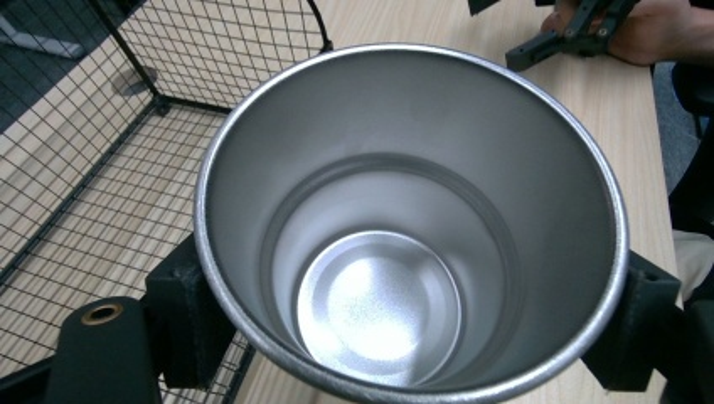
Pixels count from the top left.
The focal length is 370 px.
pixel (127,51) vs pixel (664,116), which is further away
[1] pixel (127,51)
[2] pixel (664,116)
[2] pixel (664,116)
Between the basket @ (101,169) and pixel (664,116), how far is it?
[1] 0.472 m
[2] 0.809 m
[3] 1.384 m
[3] 1.384 m
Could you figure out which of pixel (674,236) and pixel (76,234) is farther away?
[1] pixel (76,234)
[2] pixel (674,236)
[2] pixel (674,236)
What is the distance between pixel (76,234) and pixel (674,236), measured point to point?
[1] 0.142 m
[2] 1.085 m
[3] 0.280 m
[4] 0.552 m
[4] 0.552 m
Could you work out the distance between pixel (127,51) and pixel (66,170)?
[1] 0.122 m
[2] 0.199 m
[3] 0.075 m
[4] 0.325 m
[1] 0.122 m
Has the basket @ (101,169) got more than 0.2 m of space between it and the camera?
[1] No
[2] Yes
[2] Yes
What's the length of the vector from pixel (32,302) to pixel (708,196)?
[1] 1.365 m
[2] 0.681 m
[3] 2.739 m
[2] 0.681 m
